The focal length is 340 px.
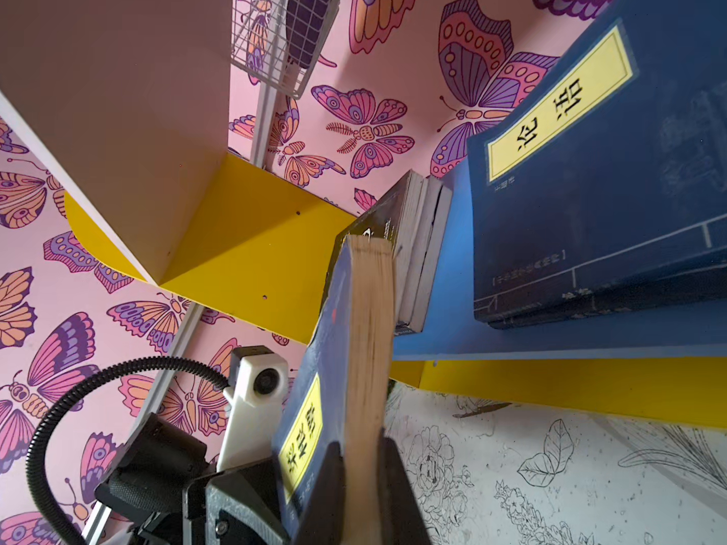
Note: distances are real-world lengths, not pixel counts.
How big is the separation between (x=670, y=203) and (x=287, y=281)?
407mm

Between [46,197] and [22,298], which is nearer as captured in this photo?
[22,298]

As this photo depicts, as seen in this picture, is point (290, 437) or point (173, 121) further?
point (173, 121)

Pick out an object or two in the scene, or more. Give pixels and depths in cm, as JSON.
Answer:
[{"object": "navy book", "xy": [368, 347], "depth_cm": 10.2}]

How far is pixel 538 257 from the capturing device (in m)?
0.18

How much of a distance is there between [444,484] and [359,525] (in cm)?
39.9

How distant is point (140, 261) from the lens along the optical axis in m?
0.32

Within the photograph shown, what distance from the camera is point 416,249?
1.053 feet

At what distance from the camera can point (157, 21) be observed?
0.19 metres

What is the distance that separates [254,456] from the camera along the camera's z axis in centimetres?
27.0

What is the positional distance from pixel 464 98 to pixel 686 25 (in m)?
0.42

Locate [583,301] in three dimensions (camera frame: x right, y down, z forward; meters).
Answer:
(0.103, 0.012, 0.164)

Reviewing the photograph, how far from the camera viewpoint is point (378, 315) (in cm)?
10.5

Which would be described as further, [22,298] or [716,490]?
[22,298]

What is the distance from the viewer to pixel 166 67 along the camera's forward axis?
0.726ft

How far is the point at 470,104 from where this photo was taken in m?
0.54

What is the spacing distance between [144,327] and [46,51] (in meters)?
0.73

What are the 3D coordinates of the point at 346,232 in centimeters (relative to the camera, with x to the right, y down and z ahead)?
(-2.6, -5.5, 50.0)
